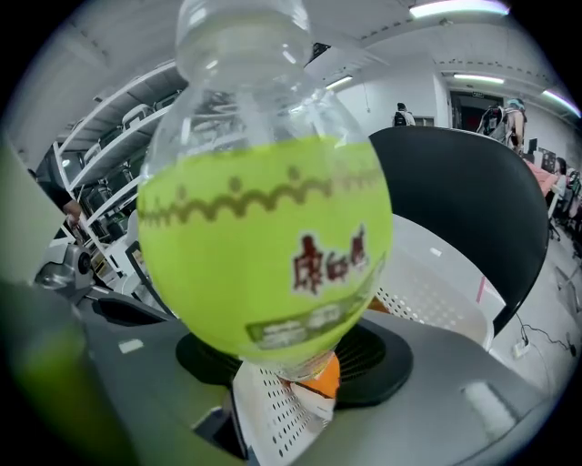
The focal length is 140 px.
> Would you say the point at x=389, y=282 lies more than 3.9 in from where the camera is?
yep
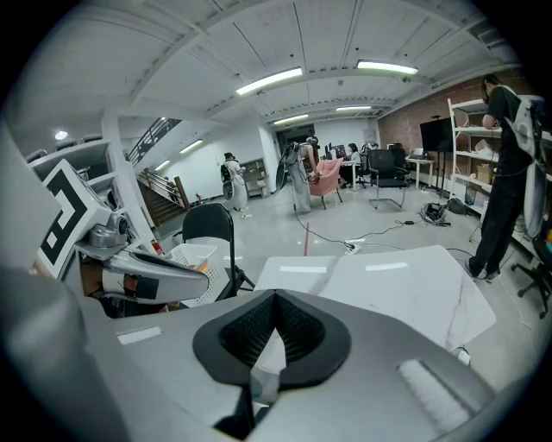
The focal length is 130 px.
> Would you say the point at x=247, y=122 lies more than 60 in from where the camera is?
yep
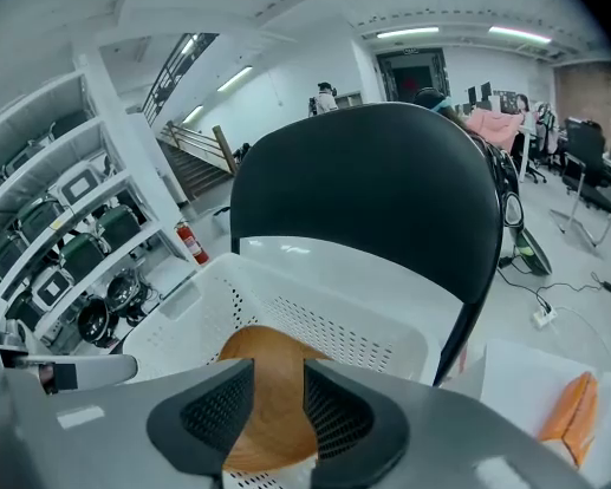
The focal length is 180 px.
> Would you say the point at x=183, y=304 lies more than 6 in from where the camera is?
yep
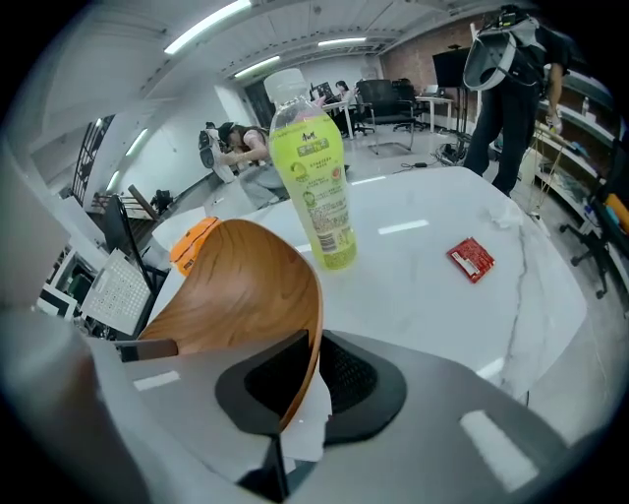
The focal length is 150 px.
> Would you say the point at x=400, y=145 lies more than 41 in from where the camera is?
yep
